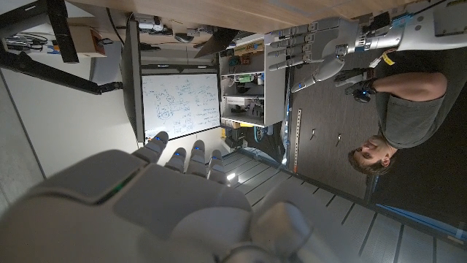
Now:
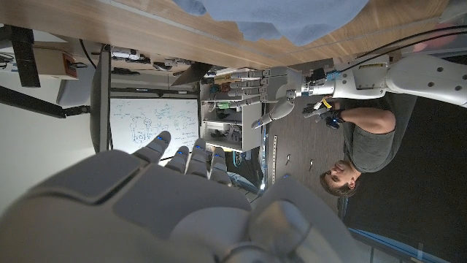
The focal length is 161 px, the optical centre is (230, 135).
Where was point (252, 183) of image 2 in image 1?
[274, 158]
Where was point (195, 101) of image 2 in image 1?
[215, 75]
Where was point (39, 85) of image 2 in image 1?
[78, 61]
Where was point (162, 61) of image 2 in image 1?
[184, 32]
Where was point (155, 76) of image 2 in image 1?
[174, 51]
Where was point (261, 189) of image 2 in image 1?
[282, 164]
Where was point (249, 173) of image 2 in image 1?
[270, 148]
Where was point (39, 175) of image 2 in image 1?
[82, 149]
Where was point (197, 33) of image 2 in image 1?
out of view
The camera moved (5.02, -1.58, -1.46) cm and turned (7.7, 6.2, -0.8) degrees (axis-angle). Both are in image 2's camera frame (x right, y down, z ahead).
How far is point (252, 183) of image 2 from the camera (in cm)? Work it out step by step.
In image 1: (274, 158)
Lens distortion: small
Corrected for the turn = (274, 158) rotated by (-7.7, -6.2, 0.8) degrees = (256, 180)
Shift in x = 256 - 252 = 4 px, too small to triangulate
Estimated depth ~ 247.5 cm
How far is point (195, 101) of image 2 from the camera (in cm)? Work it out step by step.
In image 1: (215, 75)
Lens distortion: small, but non-square pixels can throw off triangulation
Estimated depth ~ 232.5 cm
